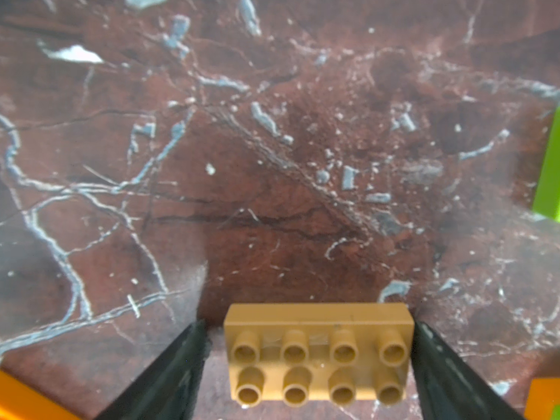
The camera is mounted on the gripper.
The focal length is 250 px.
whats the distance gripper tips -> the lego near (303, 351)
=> 1.1 centimeters.
